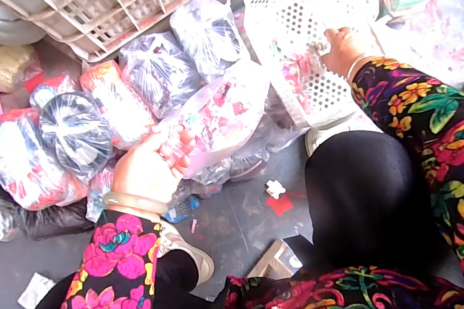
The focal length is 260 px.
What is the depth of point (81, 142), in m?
0.466
